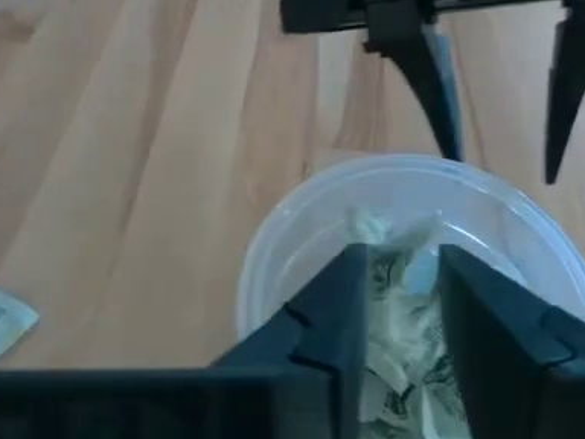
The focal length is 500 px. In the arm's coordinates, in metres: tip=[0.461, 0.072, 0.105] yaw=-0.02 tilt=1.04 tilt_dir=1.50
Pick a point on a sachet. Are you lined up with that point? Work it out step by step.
Sachet: at (369, 232)
Going straight down, the gripper lands at: (385, 356)
Gap right in the picture ≈ -0.006 m
Gap up in the picture ≈ 0.041 m
Picture right, in the arm's axes = (cos(yaw), sin(yaw)) = (cos(-0.02), sin(-0.02)) = (1.000, -0.020)
Picture up, in the arm's axes = (-sin(yaw), cos(yaw)) = (0.020, 1.000)
Move = gap right × picture right + gap up × picture up = -0.006 × (1.000, -0.020) + 0.041 × (0.020, 1.000) = (-0.005, 0.041) m
Goal = tip + move = (0.461, 0.072) + (-0.005, 0.041) = (0.456, 0.113) m
Distance to move = √((-0.005)² + 0.041²) = 0.041 m
Lined up (within 0.02 m)? 0.041 ≥ 0.02, so no
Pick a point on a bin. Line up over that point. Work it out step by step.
Bin: at (268, 258)
Going straight down, the gripper lands at: (385, 356)
Gap right in the picture ≈ -0.036 m
Gap up in the picture ≈ 0.019 m
Picture right, in the arm's axes = (cos(yaw), sin(yaw)) = (cos(-0.02), sin(-0.02)) = (1.000, -0.020)
Picture up, in the arm's axes = (-sin(yaw), cos(yaw)) = (0.020, 1.000)
Move = gap right × picture right + gap up × picture up = -0.036 × (1.000, -0.020) + 0.019 × (0.020, 1.000) = (-0.036, 0.020) m
Goal = tip + move = (0.461, 0.072) + (-0.036, 0.020) = (0.425, 0.092) m
Distance to move = √((-0.036)² + 0.020²) = 0.041 m
Lined up to begin with (within 0.02 m)? 0.041 ≥ 0.02, so no
